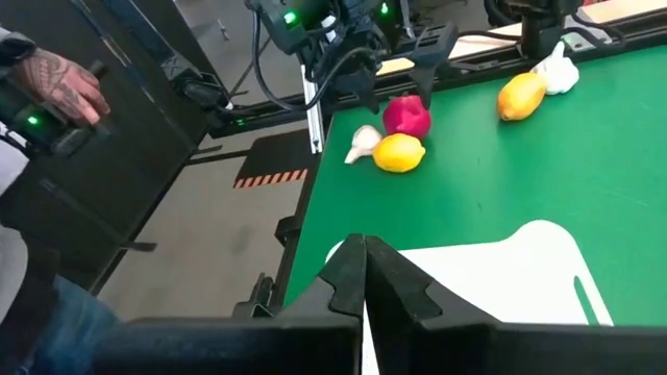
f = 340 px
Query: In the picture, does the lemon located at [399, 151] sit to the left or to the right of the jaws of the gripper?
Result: right
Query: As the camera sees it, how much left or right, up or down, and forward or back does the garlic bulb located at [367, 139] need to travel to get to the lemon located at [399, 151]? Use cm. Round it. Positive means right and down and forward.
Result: [4, 2, -5]
